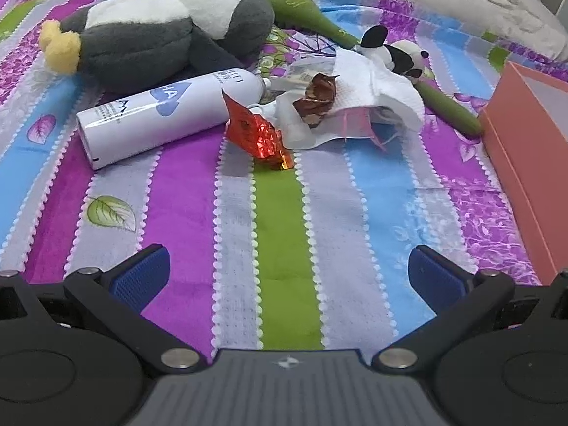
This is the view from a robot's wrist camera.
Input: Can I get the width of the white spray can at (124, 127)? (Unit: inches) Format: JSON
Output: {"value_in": 2.2}
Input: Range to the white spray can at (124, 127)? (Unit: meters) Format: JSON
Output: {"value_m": 0.325}
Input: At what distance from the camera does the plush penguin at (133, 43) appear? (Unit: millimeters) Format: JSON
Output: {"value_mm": 353}
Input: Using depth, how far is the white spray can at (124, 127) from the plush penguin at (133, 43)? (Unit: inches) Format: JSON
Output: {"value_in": 3.9}
